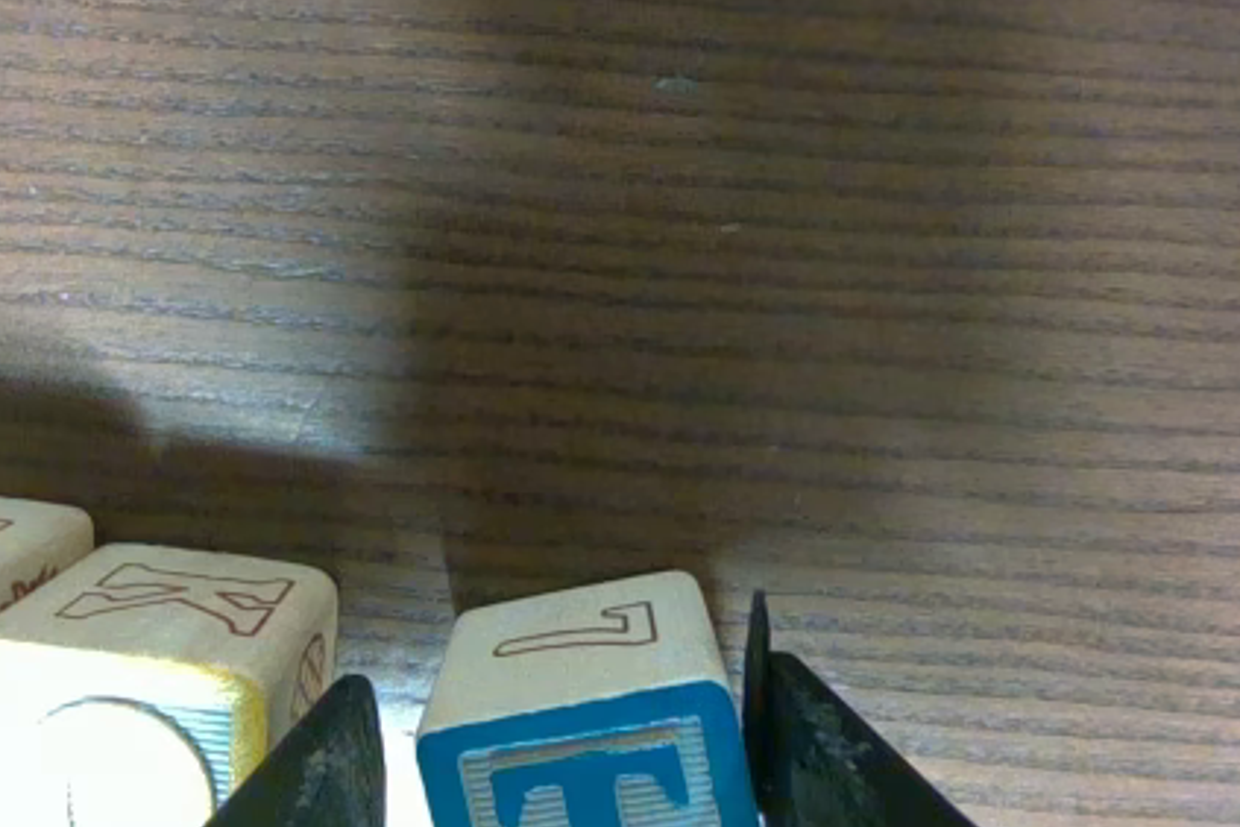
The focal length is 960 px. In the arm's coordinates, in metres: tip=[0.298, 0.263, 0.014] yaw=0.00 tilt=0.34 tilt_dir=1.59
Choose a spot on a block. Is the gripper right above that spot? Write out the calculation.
Block: pixel (587, 781)
Where the gripper would land: (546, 756)
Error right in the picture: about 0.004 m
Error up in the picture: about 0.005 m (measured in the arm's xy plane; from this camera angle, the point appears below the landing spot)
Picture right, in the arm's axes = (cos(yaw), sin(yaw)) = (cos(0.00), sin(0.00)) = (1.000, 0.000)
Picture up, in the arm's axes = (-sin(yaw), cos(yaw)) = (0.000, 1.000)
Move = error right * picture right + error up * picture up = 0.004 * (1.000, 0.000) + 0.005 * (0.000, 1.000) = (0.004, 0.005) m
New position = tip + move = (0.298, 0.263) + (0.004, 0.005) = (0.302, 0.268) m
Length of the move = sqrt(0.004^2 + 0.005^2) = 0.006 m
Lined up (within 0.02 m)? 0.006 < 0.02, so yes
